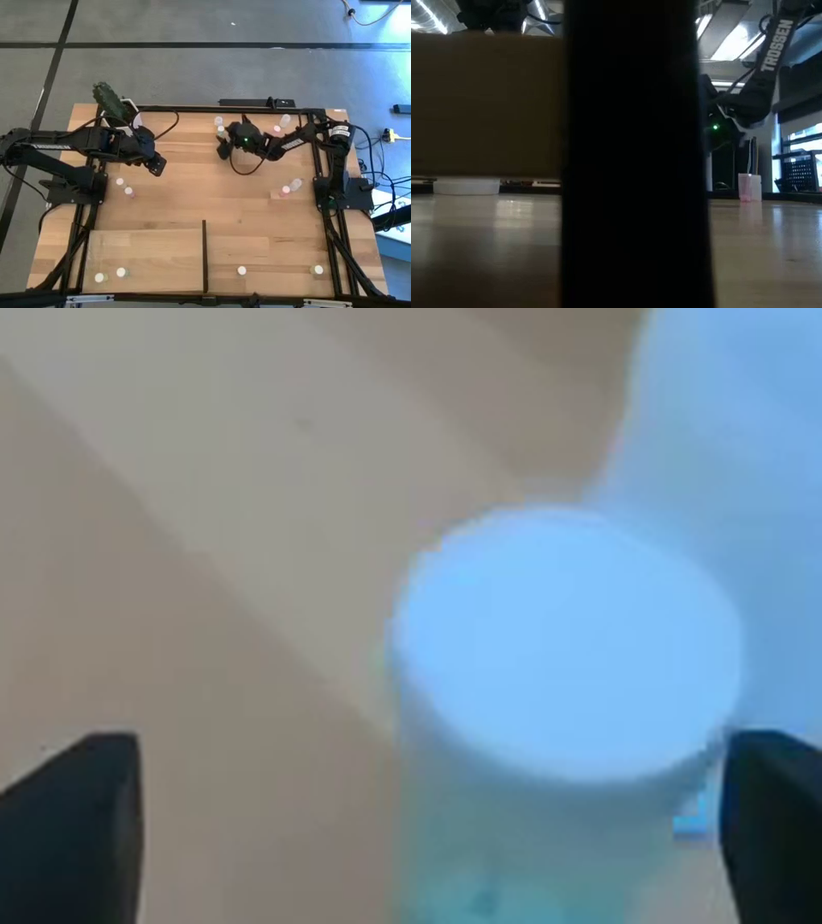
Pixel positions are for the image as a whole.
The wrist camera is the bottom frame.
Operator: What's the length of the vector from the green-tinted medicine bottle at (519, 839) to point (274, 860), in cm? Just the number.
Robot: 5.8
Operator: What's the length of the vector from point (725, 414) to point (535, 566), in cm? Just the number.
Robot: 2.9
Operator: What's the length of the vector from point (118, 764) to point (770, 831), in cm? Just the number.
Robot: 5.2
